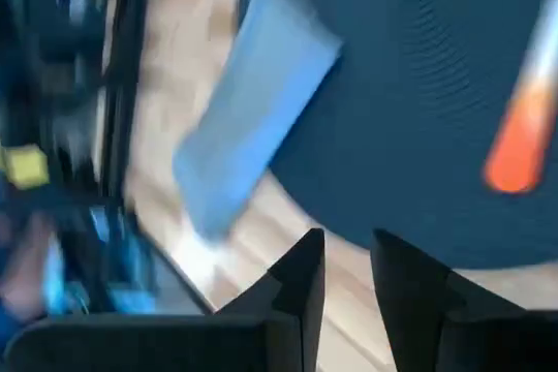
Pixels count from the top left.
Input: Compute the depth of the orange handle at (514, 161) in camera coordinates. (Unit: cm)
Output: Approximately 16.9 centimeters
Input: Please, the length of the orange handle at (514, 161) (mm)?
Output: Approximately 53 millimeters
